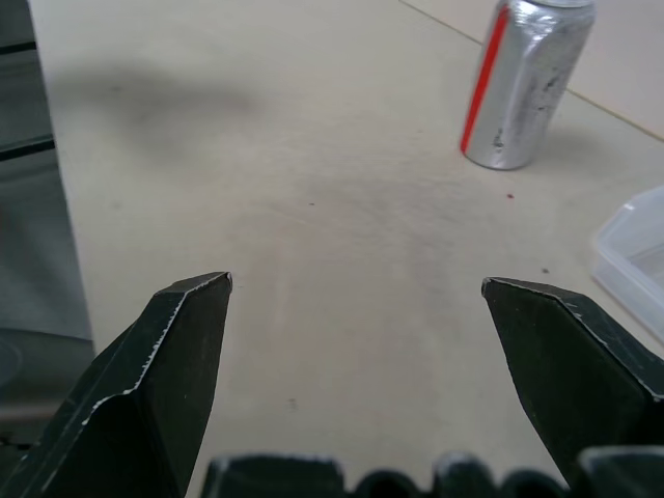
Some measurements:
real distance the surface at [133, 365] to the surface at [470, 221] = 0.21 metres
sensor-to-surface at [133, 365] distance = 0.06 metres
lens-to-surface at [647, 330] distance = 0.18 metres
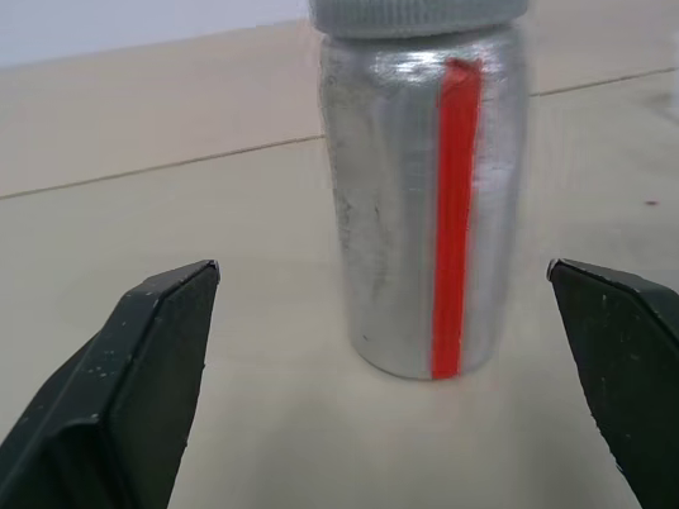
real distance the surface at [649, 371] to the surface at [483, 371] = 0.08 metres
sensor-to-surface at [451, 417] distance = 0.14 metres
lens-to-surface at [117, 480] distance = 0.06 metres
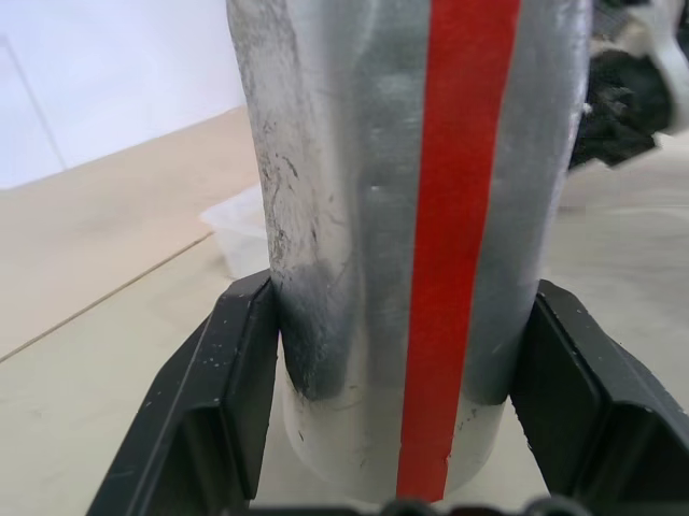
real distance the surface at [301, 380] to the surface at [511, 96] = 0.06 metres
sensor-to-surface at [253, 27] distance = 0.06 metres
lens-to-surface at [301, 380] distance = 0.09 metres
